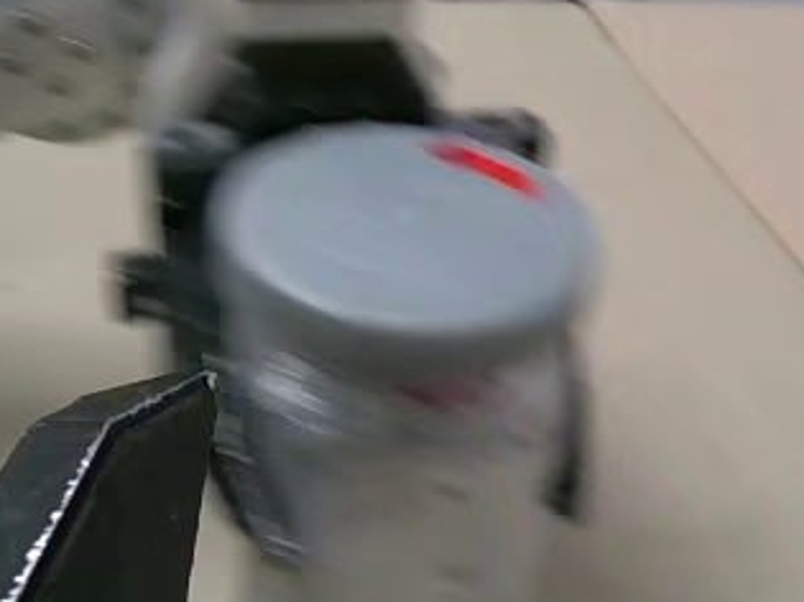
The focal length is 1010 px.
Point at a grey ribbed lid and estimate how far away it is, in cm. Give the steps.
Pixel: (381, 248)
Opposite edges: (215, 251), (598, 251)
Size in the image = 598 − 215 = 383 px
Real size ≈ 5.0 cm
Depth = focal length × real size ÷ size in the image = 1010 × 5.0 ÷ 383 = 13.2 cm
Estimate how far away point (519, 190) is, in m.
0.14
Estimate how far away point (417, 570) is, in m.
0.14
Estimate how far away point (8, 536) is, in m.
0.07
